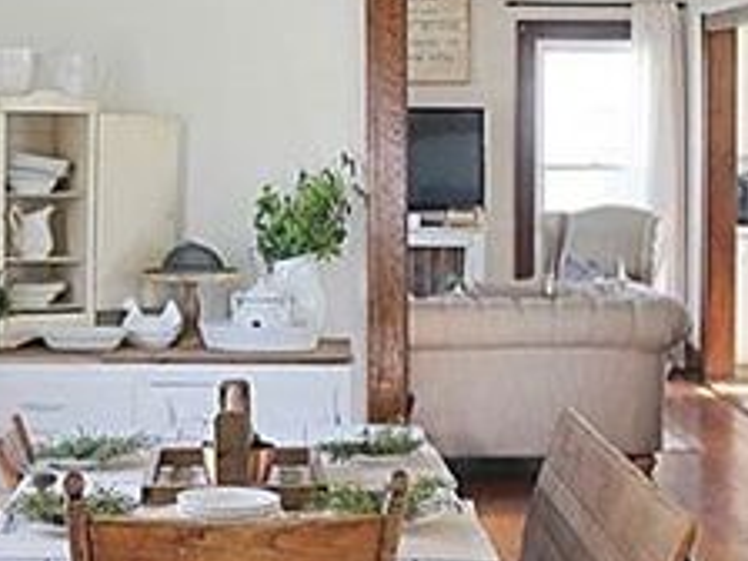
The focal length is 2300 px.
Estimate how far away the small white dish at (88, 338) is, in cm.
626.6
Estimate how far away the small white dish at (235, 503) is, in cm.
354.1
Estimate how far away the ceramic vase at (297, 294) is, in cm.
637.9
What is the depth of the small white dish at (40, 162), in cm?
646.1
